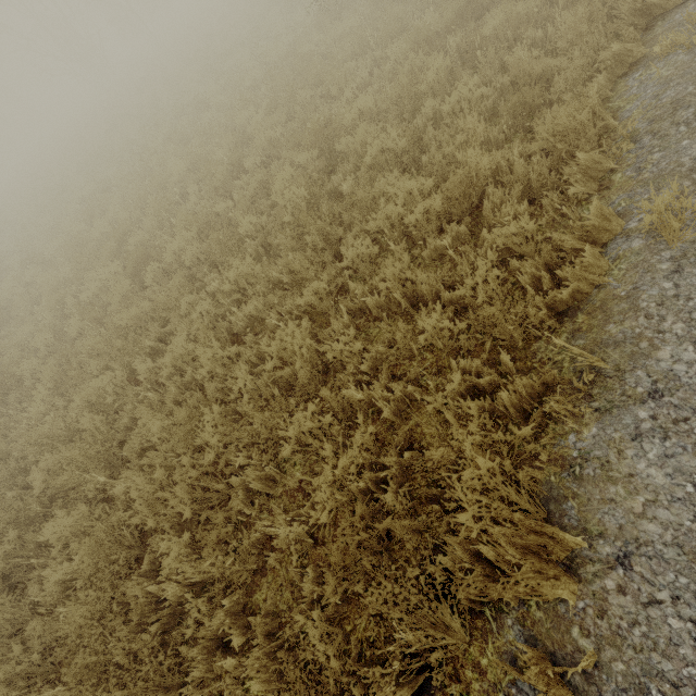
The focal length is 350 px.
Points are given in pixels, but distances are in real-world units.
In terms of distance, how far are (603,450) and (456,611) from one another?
4.76ft

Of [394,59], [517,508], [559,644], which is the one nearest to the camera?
[559,644]

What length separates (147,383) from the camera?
214 inches

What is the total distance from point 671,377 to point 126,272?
850cm

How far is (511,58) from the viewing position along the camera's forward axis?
4969 mm

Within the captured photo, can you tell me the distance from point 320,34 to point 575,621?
12918 millimetres

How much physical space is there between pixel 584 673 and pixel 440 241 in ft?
12.2

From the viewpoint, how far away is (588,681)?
5.76ft

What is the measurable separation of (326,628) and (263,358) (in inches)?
119

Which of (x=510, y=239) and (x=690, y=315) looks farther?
(x=510, y=239)

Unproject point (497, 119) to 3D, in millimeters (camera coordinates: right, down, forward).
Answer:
(2179, -3335, 5070)

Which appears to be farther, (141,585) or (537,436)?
(141,585)

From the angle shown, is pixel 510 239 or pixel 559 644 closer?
pixel 559 644

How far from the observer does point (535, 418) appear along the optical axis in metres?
2.80

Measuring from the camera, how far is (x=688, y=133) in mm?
2973

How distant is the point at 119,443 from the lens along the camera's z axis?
17.4ft

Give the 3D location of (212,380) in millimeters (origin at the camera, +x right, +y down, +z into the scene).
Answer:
(-1733, 411, 4453)

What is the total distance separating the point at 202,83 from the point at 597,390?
18809 mm

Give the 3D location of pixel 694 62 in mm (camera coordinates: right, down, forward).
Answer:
(3307, -2725, 3322)

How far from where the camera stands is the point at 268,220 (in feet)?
21.1

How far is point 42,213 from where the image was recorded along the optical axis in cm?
1612

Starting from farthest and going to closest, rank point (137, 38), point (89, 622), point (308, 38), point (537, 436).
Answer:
point (137, 38)
point (308, 38)
point (89, 622)
point (537, 436)

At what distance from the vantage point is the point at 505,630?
2176 mm
